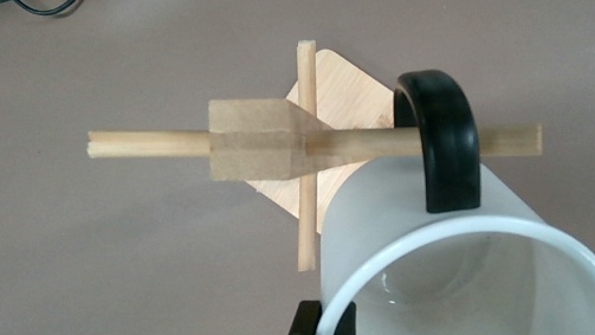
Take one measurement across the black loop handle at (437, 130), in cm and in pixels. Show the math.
True size: about 4.5 cm
Endpoints: (418, 73), (463, 208)
Size in the image = sqrt((463 - 418)^2 + (208 - 73)^2) = 142 px
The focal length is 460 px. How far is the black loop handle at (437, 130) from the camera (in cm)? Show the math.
Distance from the camera = focal length * true size / size in the image = 460 * 4.5 / 142 = 14.6 cm
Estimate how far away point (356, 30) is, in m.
0.473
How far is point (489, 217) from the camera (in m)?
0.127
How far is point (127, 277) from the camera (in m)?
0.496
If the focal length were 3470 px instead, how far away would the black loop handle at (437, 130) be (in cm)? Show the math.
Distance from the camera = focal length * true size / size in the image = 3470 * 4.5 / 142 = 110.0 cm
